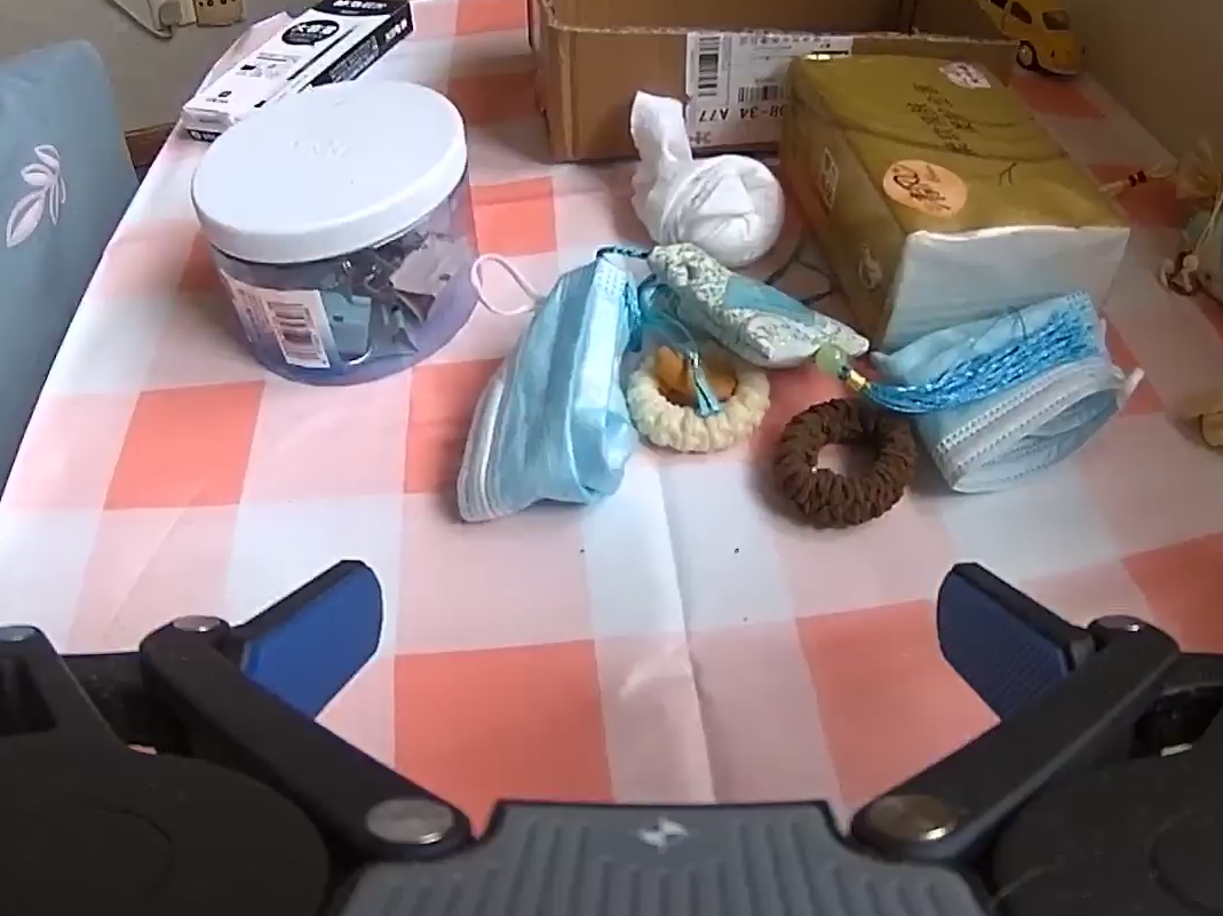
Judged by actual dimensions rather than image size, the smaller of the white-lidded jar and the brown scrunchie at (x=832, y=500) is the brown scrunchie.
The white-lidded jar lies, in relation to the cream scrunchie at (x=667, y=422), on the left side of it in the image.
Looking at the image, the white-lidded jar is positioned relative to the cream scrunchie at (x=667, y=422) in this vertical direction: up.
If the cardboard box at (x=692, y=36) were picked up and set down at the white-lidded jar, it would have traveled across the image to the left.
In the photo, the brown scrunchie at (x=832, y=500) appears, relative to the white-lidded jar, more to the right.
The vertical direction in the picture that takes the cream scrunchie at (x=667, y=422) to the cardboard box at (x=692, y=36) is up.
